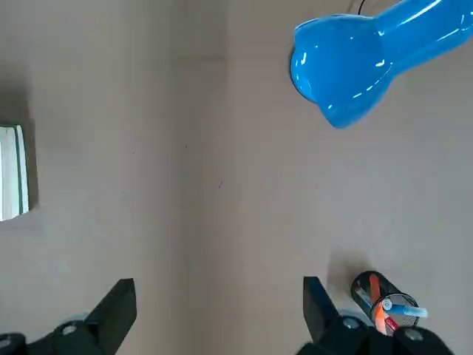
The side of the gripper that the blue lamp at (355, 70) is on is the right.
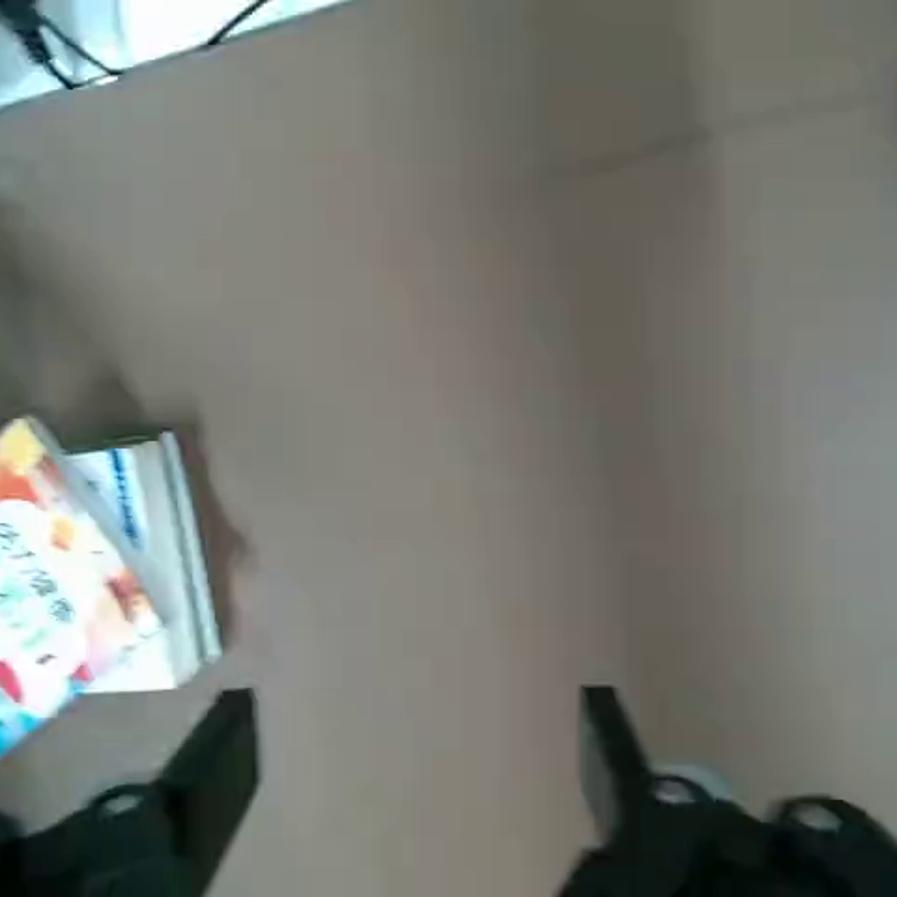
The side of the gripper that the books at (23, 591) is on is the left.
